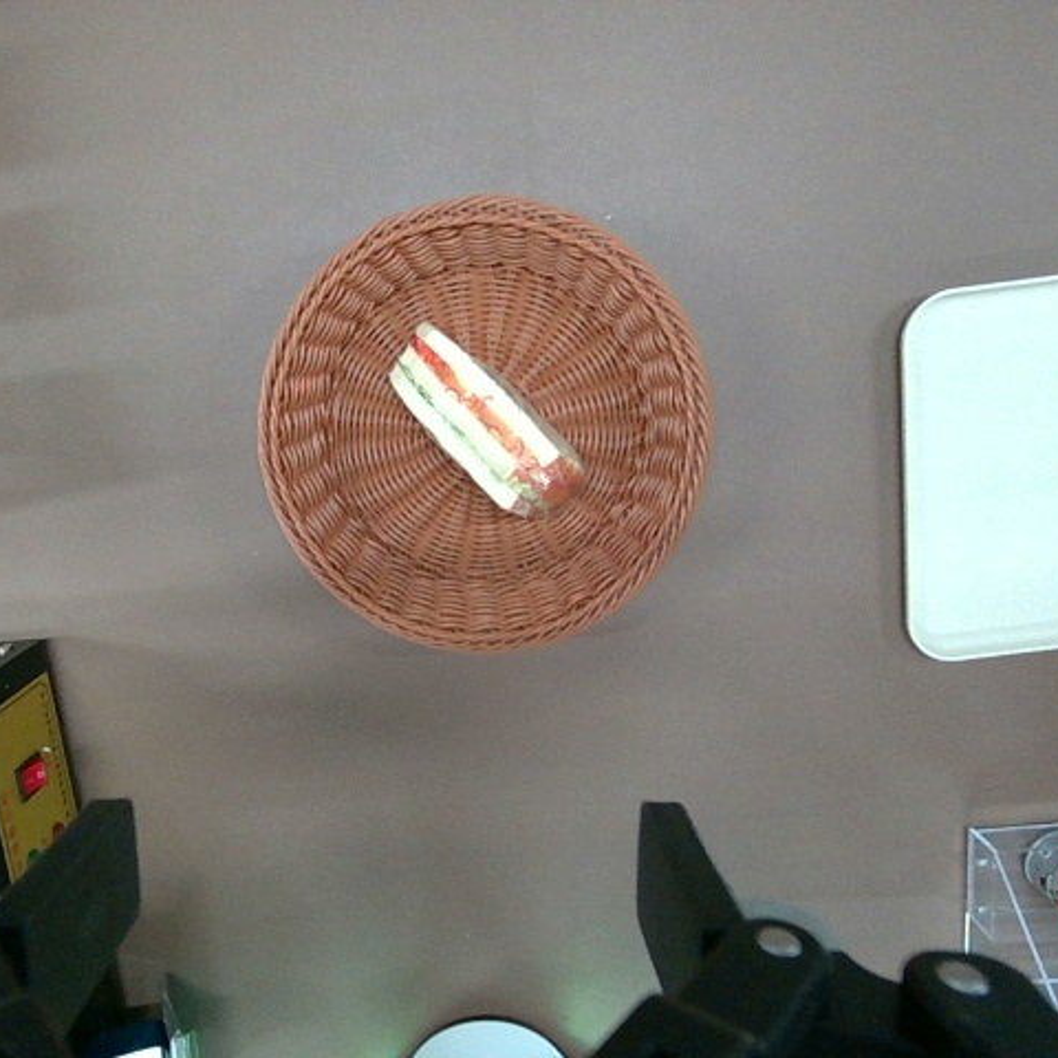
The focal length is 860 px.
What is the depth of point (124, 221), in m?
0.59
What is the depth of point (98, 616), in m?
0.65
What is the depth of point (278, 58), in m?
0.56
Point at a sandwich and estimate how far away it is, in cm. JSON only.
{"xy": [486, 422], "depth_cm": 51.0}
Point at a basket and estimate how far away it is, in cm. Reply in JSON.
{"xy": [344, 519], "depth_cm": 60.6}
